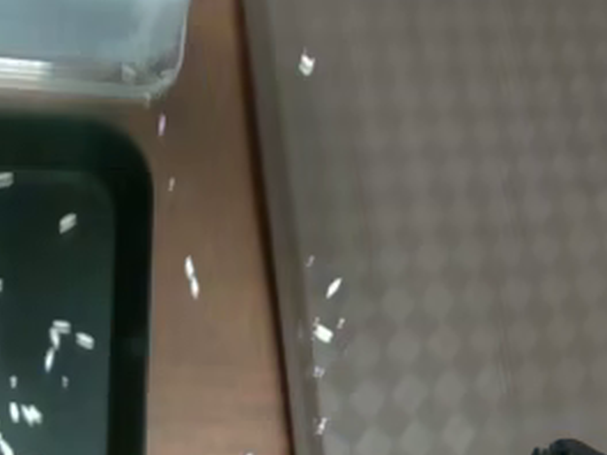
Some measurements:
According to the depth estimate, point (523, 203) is 33.7 cm from the camera.
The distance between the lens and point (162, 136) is 29.5 cm.
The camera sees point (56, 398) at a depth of 25.9 cm.
